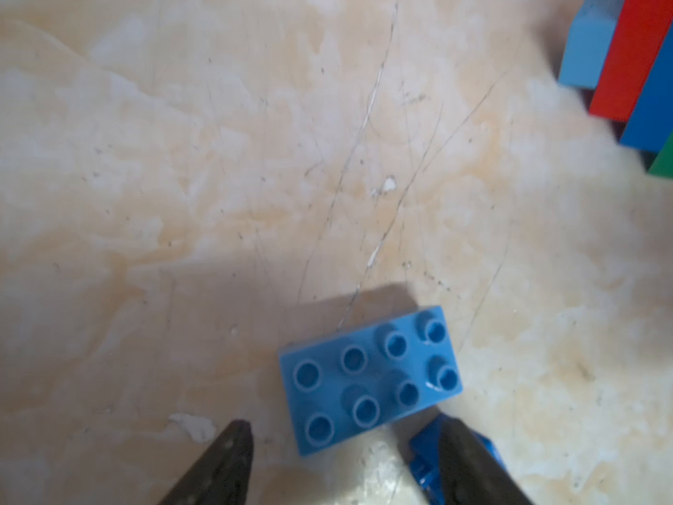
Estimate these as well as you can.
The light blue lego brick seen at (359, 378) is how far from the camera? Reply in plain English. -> The range from the camera to the light blue lego brick seen at (359, 378) is 4.4 inches.
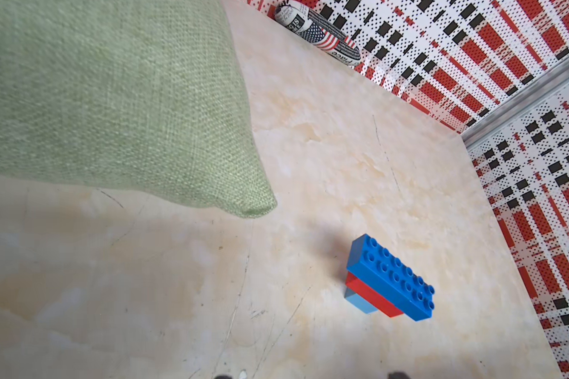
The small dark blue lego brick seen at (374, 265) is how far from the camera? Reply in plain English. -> The range from the camera to the small dark blue lego brick seen at (374, 265) is 10.2 inches.
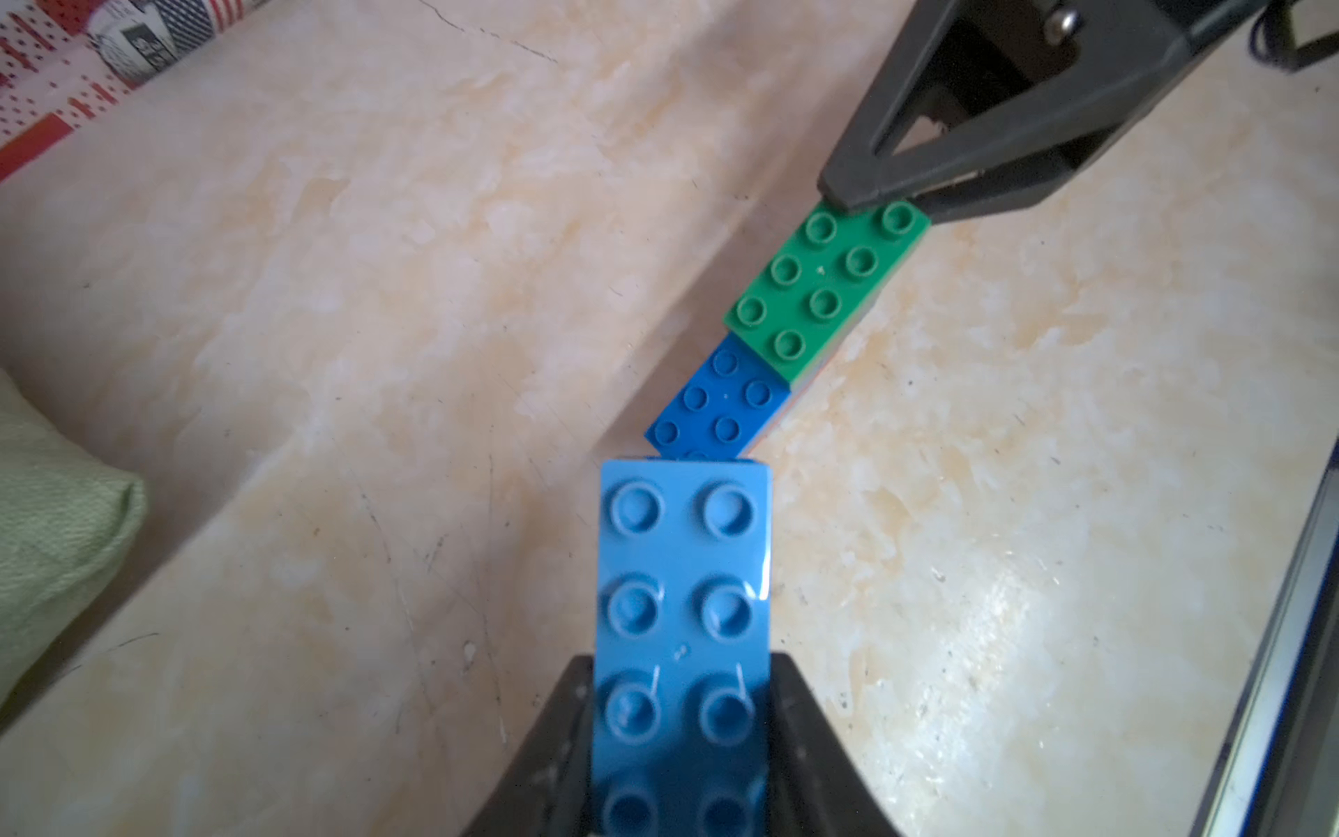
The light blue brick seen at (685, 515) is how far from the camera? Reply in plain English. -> The range from the camera to the light blue brick seen at (685, 515) is 3.1 inches.
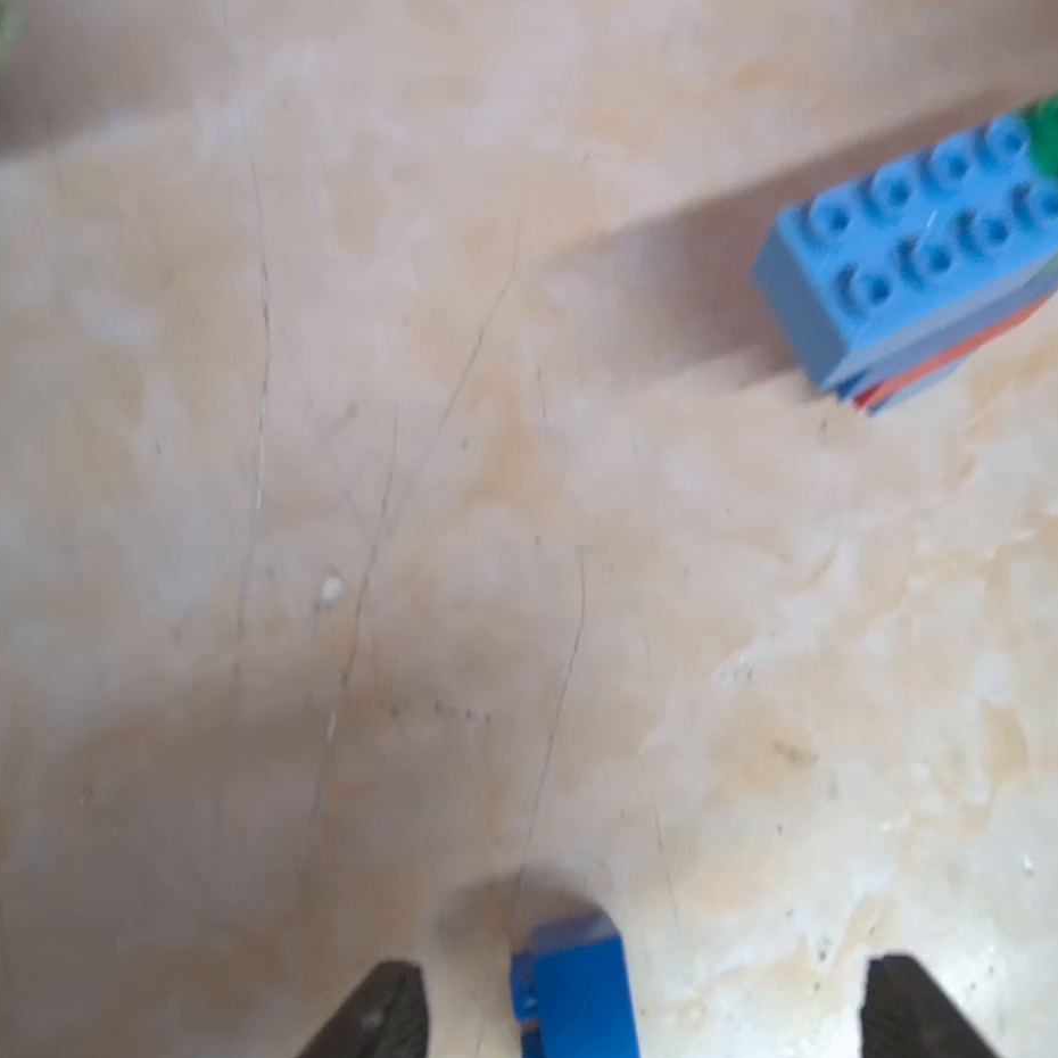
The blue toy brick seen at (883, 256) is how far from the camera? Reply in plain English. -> The range from the camera to the blue toy brick seen at (883, 256) is 6.3 inches.
